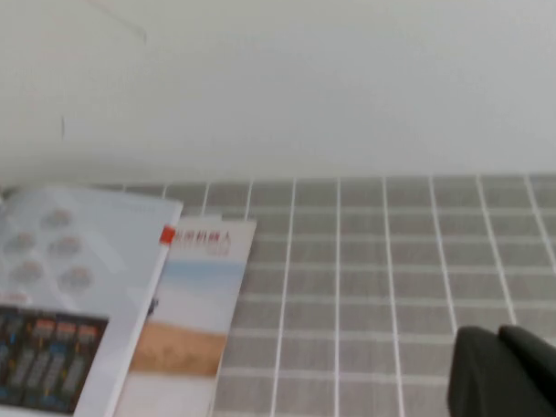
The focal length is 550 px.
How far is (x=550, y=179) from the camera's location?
0.58 metres

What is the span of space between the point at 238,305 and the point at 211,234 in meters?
0.09

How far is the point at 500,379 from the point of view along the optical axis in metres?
0.09

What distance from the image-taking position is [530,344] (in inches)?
4.12

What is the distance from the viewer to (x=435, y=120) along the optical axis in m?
0.55

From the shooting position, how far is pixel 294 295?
1.638ft

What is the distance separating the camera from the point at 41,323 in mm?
470

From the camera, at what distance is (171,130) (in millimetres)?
566

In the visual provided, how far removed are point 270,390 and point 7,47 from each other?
0.38 m

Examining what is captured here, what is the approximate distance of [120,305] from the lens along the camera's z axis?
484mm

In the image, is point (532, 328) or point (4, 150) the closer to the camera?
point (532, 328)

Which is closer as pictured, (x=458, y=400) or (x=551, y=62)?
(x=458, y=400)

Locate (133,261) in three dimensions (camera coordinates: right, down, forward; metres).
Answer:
(-0.136, 0.050, 0.521)

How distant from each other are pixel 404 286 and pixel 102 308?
267 millimetres

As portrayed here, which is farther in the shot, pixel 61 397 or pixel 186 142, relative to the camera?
pixel 186 142

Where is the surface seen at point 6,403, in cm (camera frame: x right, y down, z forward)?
(-20.5, 14.8, 41.8)

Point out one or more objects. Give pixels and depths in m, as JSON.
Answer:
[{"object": "page", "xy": [57, 289], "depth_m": 0.494}]

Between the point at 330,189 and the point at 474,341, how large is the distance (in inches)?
19.38
